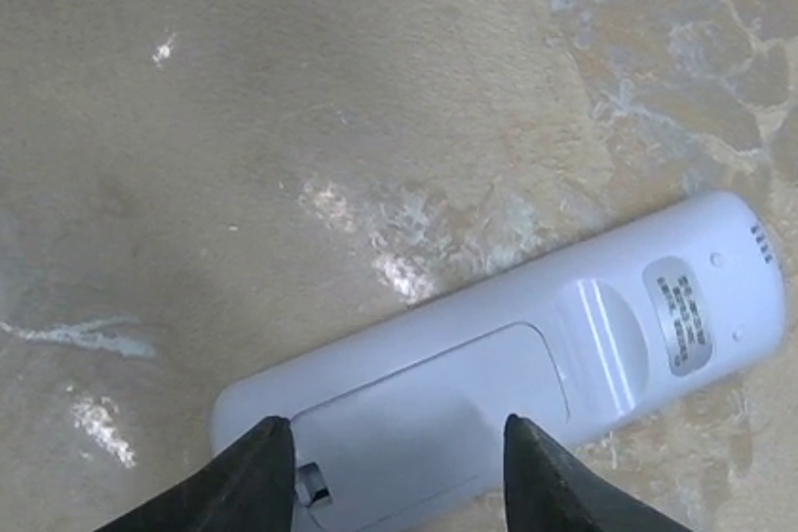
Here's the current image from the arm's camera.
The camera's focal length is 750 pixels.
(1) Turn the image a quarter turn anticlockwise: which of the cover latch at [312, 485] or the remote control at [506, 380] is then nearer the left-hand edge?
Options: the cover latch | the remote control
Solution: the remote control
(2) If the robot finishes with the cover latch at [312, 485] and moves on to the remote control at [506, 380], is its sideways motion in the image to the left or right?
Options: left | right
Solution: right
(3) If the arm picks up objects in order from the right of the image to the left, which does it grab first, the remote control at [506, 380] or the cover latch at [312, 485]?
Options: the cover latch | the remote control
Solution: the remote control
